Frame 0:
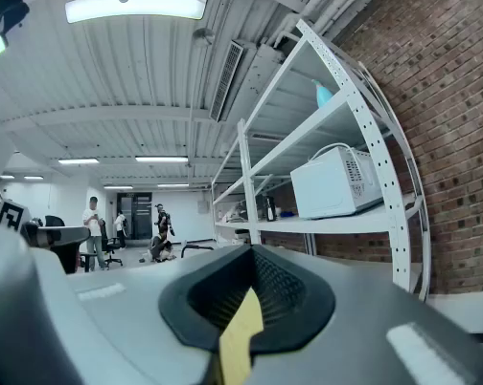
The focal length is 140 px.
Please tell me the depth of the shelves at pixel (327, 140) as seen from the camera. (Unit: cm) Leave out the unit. 68.1
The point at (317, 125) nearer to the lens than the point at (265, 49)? Yes
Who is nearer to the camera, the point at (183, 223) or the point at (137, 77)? point at (137, 77)
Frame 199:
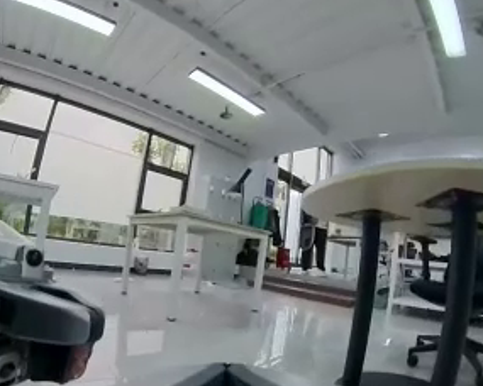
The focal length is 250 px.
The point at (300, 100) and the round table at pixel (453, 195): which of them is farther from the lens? point at (300, 100)
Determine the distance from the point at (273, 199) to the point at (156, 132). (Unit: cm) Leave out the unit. 309.1
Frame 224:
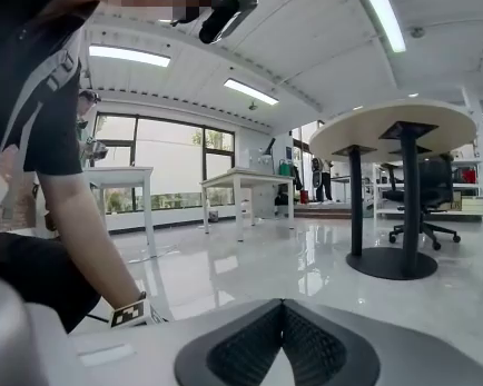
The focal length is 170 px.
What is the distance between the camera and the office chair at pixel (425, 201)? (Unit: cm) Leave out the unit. 75.8
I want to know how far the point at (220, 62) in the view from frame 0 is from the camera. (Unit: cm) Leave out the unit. 136.6
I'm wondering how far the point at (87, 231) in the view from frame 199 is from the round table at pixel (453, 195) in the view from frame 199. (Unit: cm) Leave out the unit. 437.3
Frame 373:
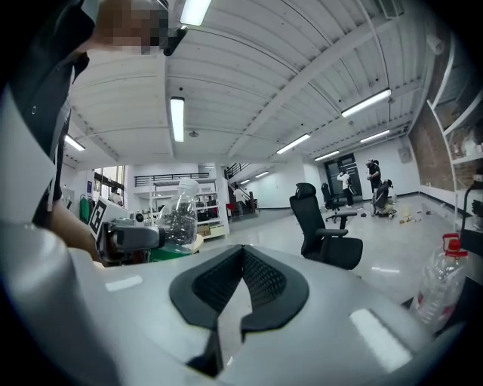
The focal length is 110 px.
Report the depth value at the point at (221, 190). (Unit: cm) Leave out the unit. 376.2
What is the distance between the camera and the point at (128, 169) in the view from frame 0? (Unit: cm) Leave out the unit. 426.6
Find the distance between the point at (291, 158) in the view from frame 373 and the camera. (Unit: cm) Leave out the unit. 482.2
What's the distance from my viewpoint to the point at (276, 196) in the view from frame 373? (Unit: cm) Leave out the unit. 534.7
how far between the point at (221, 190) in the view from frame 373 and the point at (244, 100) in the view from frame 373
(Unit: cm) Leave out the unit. 271.6
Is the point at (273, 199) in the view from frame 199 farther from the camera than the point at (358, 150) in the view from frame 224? Yes
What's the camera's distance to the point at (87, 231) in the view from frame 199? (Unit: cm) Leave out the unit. 367.8
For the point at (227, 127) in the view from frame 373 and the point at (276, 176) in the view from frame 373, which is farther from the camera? point at (276, 176) in the view from frame 373
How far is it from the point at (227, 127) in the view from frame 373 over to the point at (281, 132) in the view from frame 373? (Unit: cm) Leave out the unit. 162.2
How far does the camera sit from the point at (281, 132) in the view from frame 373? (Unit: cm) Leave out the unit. 310.5
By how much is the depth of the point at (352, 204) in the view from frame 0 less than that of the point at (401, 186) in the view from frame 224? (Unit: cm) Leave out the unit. 168.4
